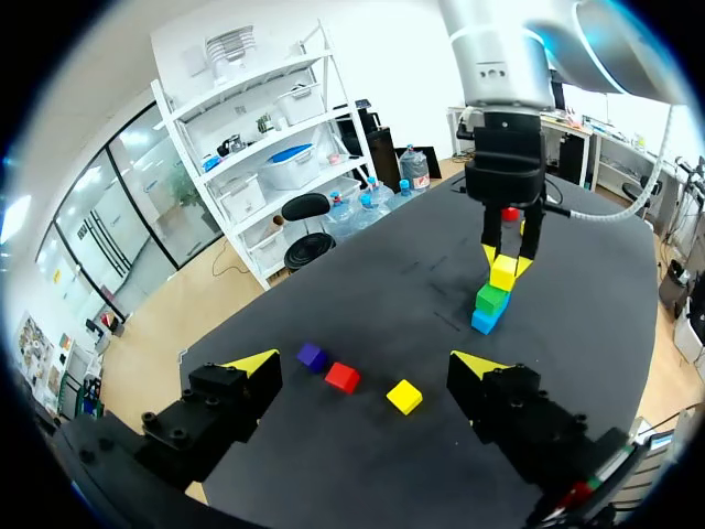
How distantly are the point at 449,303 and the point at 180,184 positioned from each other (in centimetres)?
327.4

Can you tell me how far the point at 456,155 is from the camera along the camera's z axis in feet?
8.489

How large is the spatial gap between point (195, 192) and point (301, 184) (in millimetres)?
2064

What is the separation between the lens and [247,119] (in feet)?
4.437

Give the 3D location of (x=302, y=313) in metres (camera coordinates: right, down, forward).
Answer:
(-0.113, 0.081, 0.412)

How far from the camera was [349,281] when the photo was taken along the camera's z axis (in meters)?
0.440

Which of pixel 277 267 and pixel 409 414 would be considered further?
pixel 277 267

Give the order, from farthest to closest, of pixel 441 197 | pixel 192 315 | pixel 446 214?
pixel 192 315 > pixel 441 197 > pixel 446 214

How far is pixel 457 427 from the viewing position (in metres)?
0.212

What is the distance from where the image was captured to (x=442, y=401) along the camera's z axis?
9.55 inches

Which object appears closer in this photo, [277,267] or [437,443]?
[437,443]

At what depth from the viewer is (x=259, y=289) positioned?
1.754 meters

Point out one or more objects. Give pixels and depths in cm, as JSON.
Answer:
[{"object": "purple cube", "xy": [314, 355], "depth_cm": 30.9}]

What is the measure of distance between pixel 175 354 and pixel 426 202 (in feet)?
7.313

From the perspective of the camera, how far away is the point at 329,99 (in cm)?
162.2

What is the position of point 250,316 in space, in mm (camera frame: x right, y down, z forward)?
(-236, 99, 438)

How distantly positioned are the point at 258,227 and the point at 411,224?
4.767ft

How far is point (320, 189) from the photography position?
1770 millimetres
